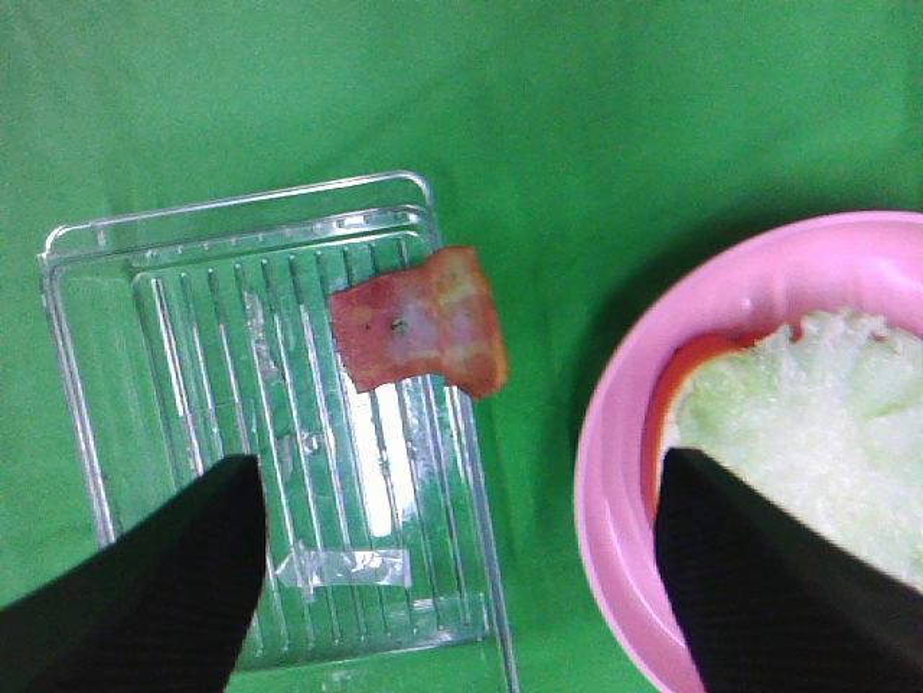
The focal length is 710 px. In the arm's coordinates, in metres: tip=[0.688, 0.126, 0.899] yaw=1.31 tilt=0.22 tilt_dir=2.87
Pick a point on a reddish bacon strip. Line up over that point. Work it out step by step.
Reddish bacon strip: at (418, 321)
Going straight down, the gripper lands at: (451, 375)
Offset right in the image ≈ -0.013 m
Offset up in the image ≈ 0.006 m
Image right, in the arm's axes = (cos(yaw), sin(yaw)) = (cos(1.31), sin(1.31)) = (0.258, 0.966)
Image up, in the arm's axes = (-sin(yaw), cos(yaw)) = (-0.966, 0.258)
Move = offset right * image right + offset up * image up = -0.013 * (0.258, 0.966) + 0.006 * (-0.966, 0.258) = (-0.009, -0.011) m
New position = tip + move = (0.688, 0.126) + (-0.009, -0.011) = (0.679, 0.115) m
Length of the move = sqrt((-0.009)^2 + (-0.011)^2) = 0.014 m
Already lined up (within 0.02 m)? 0.014 < 0.02, so yes
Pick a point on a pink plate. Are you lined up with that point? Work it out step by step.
Pink plate: at (857, 260)
Going straight down, the gripper lands at: (451, 375)
Offset right in the image ≈ 0.147 m
Offset up in the image ≈ 0.034 m
Image right, in the arm's axes = (cos(yaw), sin(yaw)) = (cos(1.31), sin(1.31)) = (0.258, 0.966)
Image up, in the arm's axes = (-sin(yaw), cos(yaw)) = (-0.966, 0.258)
Move = offset right * image right + offset up * image up = 0.147 * (0.258, 0.966) + 0.034 * (-0.966, 0.258) = (0.005, 0.151) m
New position = tip + move = (0.688, 0.126) + (0.005, 0.151) = (0.693, 0.277) m
Length of the move = sqrt(0.005^2 + 0.151^2) = 0.151 m
Lined up (within 0.02 m)? 0.151 >= 0.02, so no
